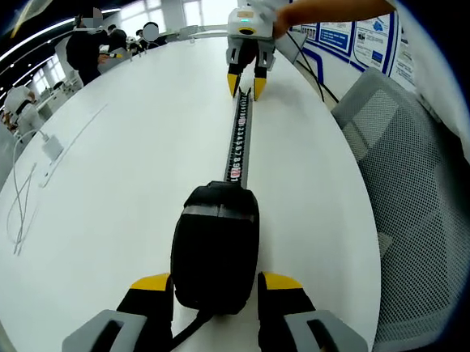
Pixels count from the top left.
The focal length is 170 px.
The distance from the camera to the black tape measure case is 6.9 centimetres.
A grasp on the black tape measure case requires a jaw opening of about 3.7 centimetres.
